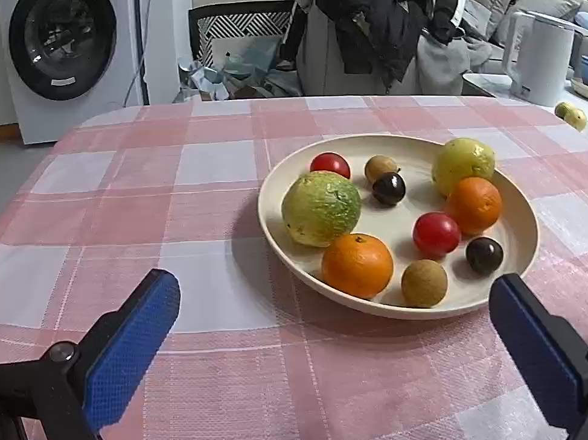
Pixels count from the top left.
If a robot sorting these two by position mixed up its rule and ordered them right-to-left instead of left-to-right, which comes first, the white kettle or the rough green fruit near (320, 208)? The white kettle
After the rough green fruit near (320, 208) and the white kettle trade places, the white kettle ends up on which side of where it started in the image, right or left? Left
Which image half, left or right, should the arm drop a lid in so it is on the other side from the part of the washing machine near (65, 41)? Right
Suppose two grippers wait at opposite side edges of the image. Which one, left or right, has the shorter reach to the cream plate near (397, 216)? Right
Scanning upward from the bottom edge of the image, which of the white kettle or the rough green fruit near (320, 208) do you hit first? The rough green fruit
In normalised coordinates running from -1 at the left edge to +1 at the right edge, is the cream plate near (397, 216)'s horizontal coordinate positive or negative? Positive
